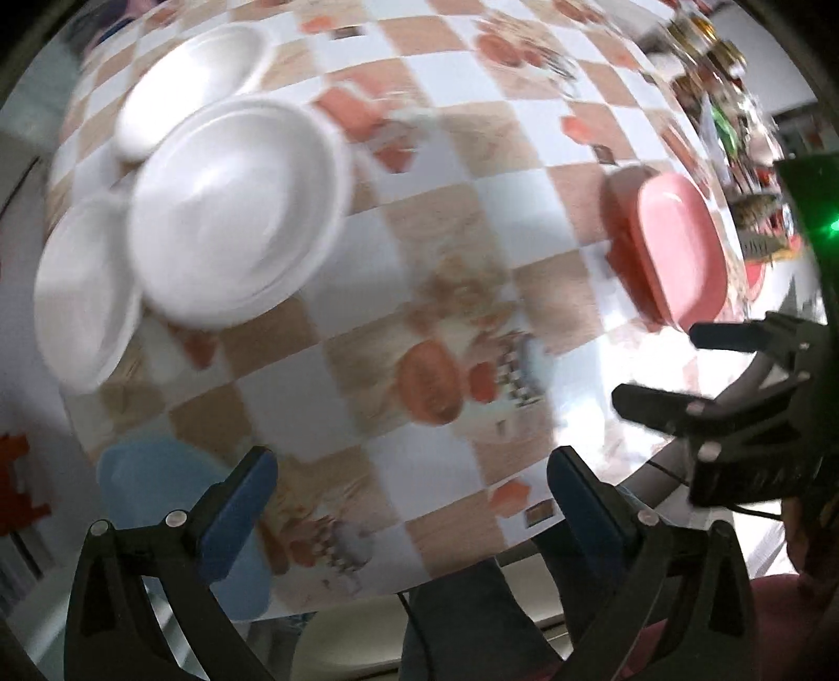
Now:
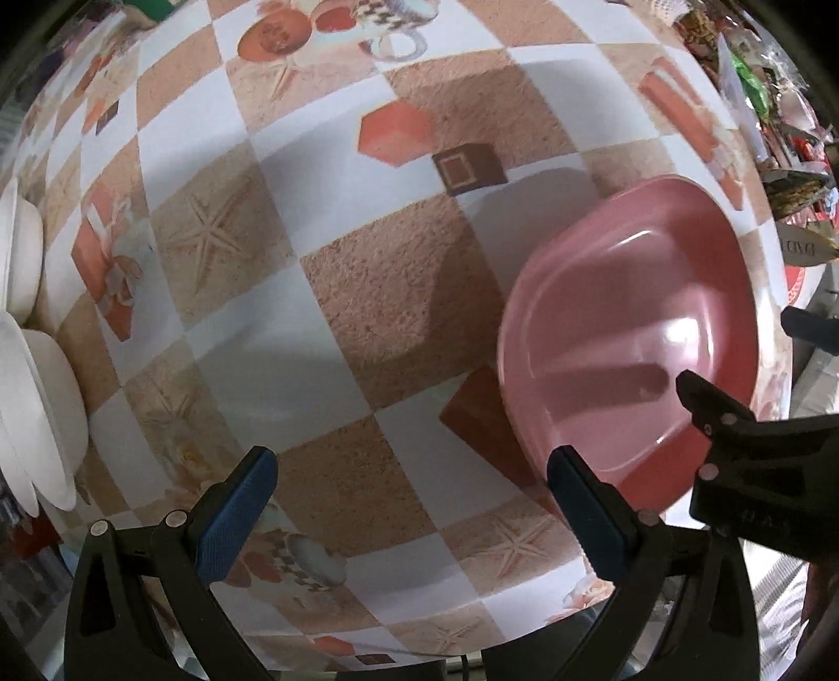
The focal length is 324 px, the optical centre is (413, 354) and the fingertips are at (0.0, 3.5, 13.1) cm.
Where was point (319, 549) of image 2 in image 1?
[540, 349]
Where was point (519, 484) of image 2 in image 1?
[637, 307]
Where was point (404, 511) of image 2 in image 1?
[591, 313]
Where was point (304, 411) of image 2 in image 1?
[548, 238]
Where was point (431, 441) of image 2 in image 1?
[603, 269]
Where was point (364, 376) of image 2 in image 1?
[575, 227]
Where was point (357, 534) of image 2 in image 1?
[566, 331]
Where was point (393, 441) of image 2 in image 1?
[588, 265]
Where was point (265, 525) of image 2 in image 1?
[504, 328]
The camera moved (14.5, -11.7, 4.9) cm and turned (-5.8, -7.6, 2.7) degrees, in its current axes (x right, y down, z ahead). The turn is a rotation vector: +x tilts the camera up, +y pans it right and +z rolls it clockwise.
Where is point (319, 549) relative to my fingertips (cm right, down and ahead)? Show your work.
Same point in image 1: (540, 349)
Lens distortion: too large to triangulate
Depth by eye ≈ 12.6 cm
Right of the camera ≈ -4.4 cm
Down from the camera ≈ 9.1 cm
Offset = (right, down, depth) - fingertips = (-4.4, 9.1, 12.6) - (0.0, 3.5, 13.1) = (-4.4, 5.6, -0.5) cm
Is that point where the fingertips would close? no
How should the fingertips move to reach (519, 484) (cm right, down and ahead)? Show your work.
Same point in image 1: (637, 307)
Lens distortion: too large to triangulate
Depth by eye ≈ 12.0 cm
Right of the camera ≈ 4.4 cm
Down from the camera ≈ 5.3 cm
Offset = (right, down, depth) - fingertips = (4.4, 5.3, 12.0) - (0.0, 3.5, 13.1) = (4.4, 1.8, -1.1) cm
Is that point where the fingertips would close? maybe
